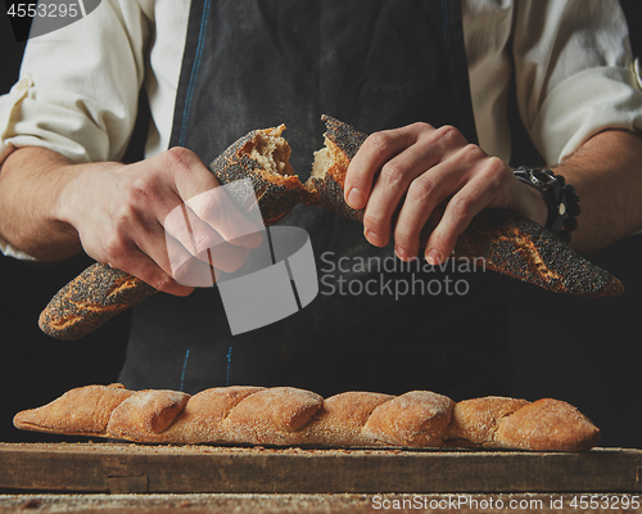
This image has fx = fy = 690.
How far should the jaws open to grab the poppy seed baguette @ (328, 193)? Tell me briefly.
Probably around 2.5 in.
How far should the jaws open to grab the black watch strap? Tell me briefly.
Probably around 1.0 in.
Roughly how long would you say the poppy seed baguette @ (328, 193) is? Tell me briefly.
Around 14.8 in long.
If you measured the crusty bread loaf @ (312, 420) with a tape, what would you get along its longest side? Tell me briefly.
Around 15.2 in, longest side.
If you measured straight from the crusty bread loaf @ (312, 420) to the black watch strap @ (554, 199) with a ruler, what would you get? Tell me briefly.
Close to 9.6 in.
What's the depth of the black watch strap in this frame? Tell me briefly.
20.4 in or so.
